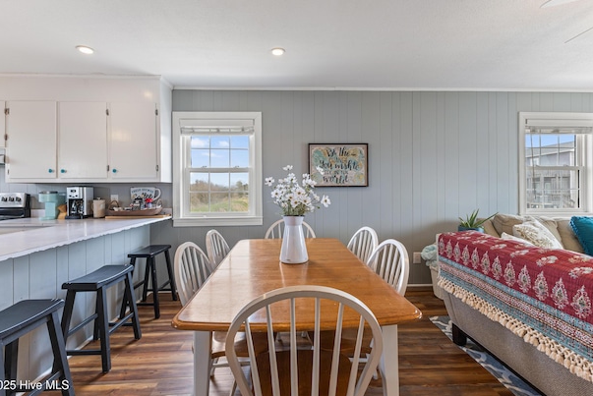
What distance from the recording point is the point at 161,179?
3026 mm

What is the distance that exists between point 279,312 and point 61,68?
3.25 metres

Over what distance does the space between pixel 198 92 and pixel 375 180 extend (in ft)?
7.47

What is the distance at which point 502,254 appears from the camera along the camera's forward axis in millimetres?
1610

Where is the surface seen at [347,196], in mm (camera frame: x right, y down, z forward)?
(595, -24, 3384)

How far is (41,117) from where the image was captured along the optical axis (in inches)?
114

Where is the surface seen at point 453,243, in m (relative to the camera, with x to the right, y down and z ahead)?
(1.11, 0.32, 2.06)

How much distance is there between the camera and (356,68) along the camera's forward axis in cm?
281

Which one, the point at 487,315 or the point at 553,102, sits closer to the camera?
the point at 487,315

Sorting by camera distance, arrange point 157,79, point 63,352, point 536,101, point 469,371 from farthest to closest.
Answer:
point 536,101 → point 157,79 → point 469,371 → point 63,352

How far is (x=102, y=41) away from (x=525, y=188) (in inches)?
180

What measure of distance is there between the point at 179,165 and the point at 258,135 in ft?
3.15

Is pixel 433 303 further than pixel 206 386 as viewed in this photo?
Yes

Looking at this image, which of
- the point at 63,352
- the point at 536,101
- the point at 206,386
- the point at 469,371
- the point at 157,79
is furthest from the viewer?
the point at 536,101

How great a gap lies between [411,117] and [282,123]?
1.51m

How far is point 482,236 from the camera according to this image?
197 cm

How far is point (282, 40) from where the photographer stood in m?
2.26

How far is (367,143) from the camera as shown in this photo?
337cm

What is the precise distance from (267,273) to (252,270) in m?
0.11

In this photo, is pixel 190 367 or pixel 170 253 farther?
pixel 170 253

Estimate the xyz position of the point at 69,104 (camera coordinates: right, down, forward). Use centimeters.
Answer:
(-230, -95, 292)

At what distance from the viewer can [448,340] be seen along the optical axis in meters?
2.25

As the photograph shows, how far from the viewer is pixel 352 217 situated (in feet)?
11.1
